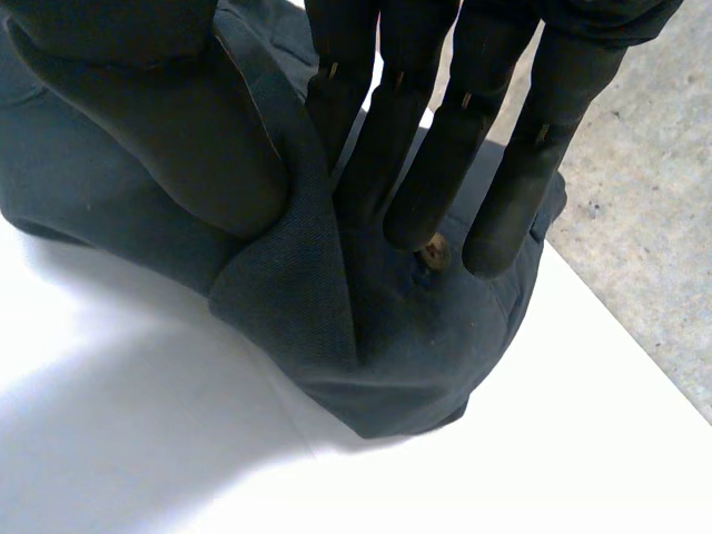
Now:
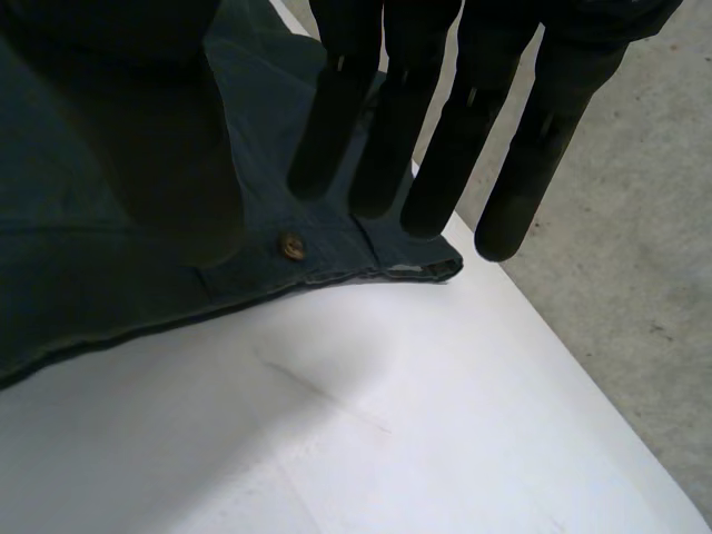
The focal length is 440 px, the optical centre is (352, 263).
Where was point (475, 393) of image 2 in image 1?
[542, 404]
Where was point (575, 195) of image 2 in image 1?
[641, 172]
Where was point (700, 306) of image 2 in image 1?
out of view
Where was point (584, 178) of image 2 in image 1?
[651, 153]
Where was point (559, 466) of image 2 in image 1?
[636, 479]
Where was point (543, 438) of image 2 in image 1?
[617, 448]
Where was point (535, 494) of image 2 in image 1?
[614, 515]
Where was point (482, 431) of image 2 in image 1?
[553, 447]
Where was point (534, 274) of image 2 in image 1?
[594, 259]
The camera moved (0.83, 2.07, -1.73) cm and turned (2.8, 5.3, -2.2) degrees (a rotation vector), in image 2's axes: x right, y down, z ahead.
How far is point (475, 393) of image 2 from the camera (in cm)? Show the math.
Match in image 1: (542, 404)
Lens distortion: small
Without the rotation = (542, 404) rotated by (-2.8, -5.3, 2.2) degrees = (492, 429)
Disparity in y = 429 − 393 = 36 px
Pixels from centre = 429 − 263 = 166 px
Depth = (focal length × move down − pixels from centre × move ahead) / disparity = (440 × 2.07 − 166 × (-1.73)) / 36 = (910.8 − (-287.18)) / 36 = 1197.98 / 36 = 33.3 cm
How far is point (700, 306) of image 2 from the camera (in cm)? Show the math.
Match in image 1: out of view, so can't triangulate
Depth by eye ≈ 55.3 cm
